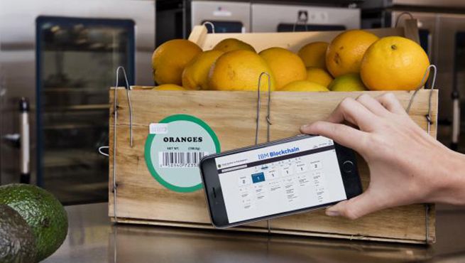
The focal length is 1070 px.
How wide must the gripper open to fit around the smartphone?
roughly 0.068 m
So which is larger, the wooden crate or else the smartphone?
the wooden crate
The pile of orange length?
roughly 0.281 m
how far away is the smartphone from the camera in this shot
roughly 0.987 m
